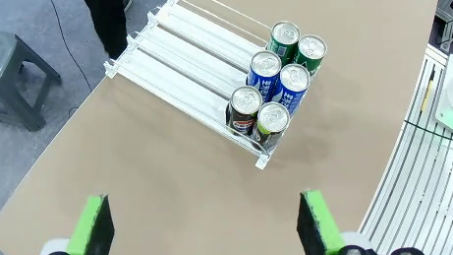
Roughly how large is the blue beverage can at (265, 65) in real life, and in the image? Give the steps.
Actual size ≈ 7.1 cm
Edges: (257, 90), (270, 51)
Size in pixels = √((270 − 257)² + (90 − 51)²) = 41 px
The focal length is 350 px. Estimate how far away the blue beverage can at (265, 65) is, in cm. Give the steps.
Depth = focal length × actual size ÷ size in pixels = 350 × 7.1 ÷ 41 = 60.6 cm
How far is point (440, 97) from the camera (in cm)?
83.8
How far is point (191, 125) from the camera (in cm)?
68.3
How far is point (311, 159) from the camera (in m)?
0.65
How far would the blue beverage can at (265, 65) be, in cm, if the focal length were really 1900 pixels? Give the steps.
Depth = focal length × actual size ÷ size in pixels = 1900 × 7.1 ÷ 41 = 329.0 cm
